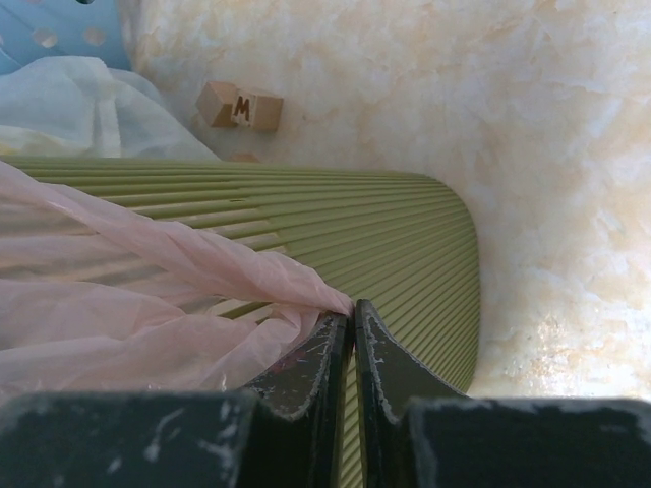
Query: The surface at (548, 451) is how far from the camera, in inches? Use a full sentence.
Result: The surface at (548, 451) is at a depth of 1 in.
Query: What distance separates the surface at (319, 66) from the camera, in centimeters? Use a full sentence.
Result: The depth of the surface at (319, 66) is 37 cm.
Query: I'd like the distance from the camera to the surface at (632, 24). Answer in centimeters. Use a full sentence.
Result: From the viewpoint of this photo, the surface at (632, 24) is 23 cm away.
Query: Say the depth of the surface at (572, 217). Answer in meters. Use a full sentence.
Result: The distance from the camera to the surface at (572, 217) is 0.27 m.
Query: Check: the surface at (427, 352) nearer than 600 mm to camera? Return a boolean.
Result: True
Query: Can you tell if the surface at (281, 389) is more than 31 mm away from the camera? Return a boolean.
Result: True
